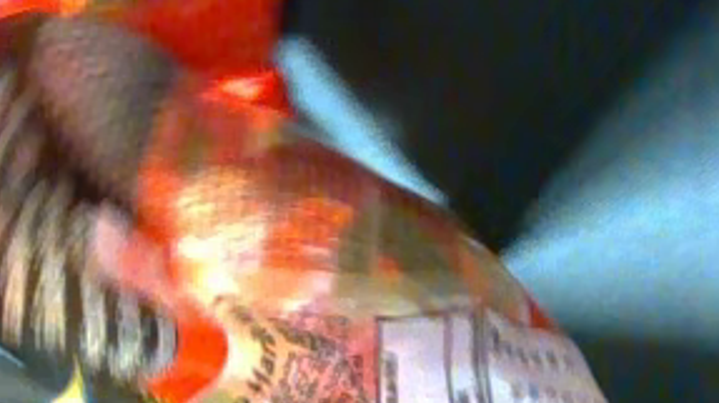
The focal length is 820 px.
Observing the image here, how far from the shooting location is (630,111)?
16.2 centimetres

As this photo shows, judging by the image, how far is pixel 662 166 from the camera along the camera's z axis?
165 millimetres

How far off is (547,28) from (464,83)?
1.9cm

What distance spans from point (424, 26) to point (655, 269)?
0.068m

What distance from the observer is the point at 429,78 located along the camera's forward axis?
172 mm

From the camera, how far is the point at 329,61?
179mm

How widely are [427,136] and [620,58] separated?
0.041 meters

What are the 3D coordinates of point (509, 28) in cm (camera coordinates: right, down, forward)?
(2.7, -3.3, 16.1)

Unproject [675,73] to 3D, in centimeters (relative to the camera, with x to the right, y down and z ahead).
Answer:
(5.4, -2.3, 15.5)

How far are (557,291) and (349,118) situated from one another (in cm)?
5.9

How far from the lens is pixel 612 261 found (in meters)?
0.179

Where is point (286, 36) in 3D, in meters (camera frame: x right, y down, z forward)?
(-0.016, -0.036, 0.179)

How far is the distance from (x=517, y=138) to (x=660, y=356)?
57mm

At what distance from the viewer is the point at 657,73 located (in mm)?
156

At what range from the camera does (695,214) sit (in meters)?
0.168

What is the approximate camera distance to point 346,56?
0.579 ft

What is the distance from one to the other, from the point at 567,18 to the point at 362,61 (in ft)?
0.136

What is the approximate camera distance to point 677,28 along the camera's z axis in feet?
0.497
